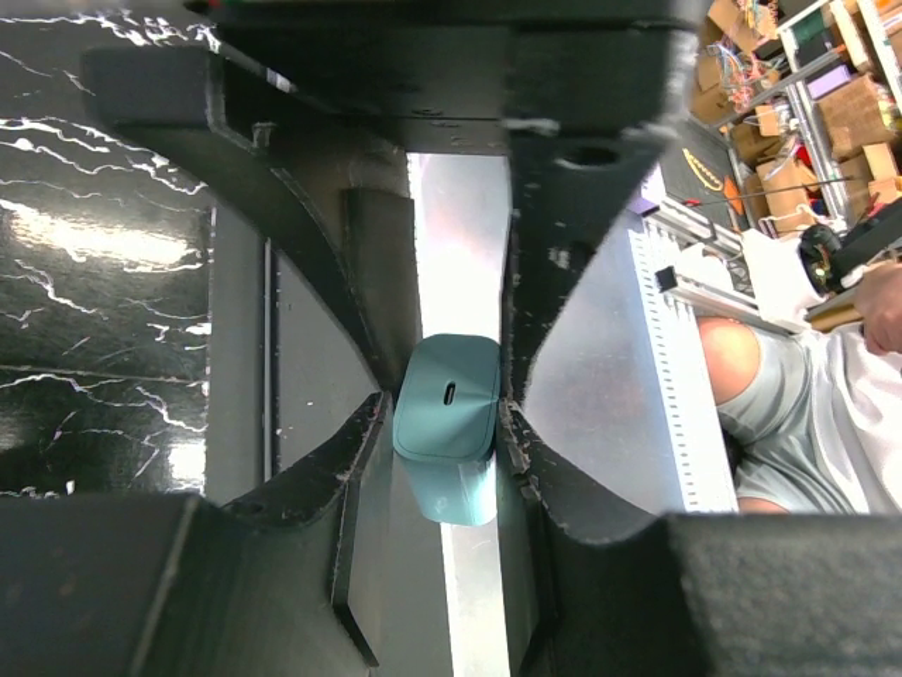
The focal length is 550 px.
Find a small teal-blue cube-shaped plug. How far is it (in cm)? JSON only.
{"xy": [443, 436], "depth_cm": 14.3}
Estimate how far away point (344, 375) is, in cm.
38.3
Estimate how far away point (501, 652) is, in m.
0.397
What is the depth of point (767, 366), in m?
0.851
